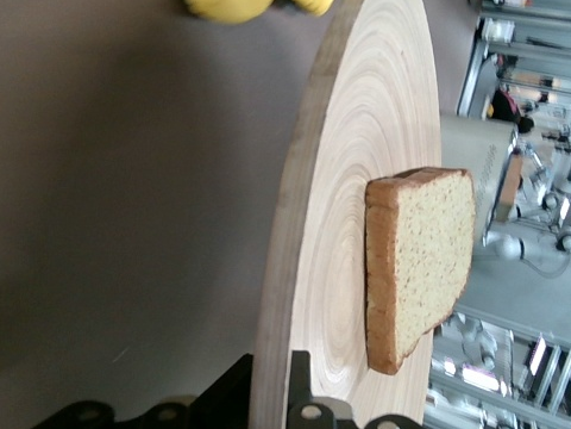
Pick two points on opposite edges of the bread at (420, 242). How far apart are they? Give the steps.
True size ~ 8.7 cm
Edge pixels: (420, 171), (421, 335)
Size in the image = sqrt((421 - 420)**2 + (335 - 171)**2) = 164 px
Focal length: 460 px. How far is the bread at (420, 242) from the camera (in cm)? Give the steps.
Depth = focal length * true size / size in the image = 460 * 8.7 / 164 = 24.4 cm
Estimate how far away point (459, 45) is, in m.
1.15
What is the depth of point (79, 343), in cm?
21.5
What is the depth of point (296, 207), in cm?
10.6
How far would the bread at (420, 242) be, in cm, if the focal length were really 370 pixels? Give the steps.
Depth = focal length * true size / size in the image = 370 * 8.7 / 164 = 19.6 cm
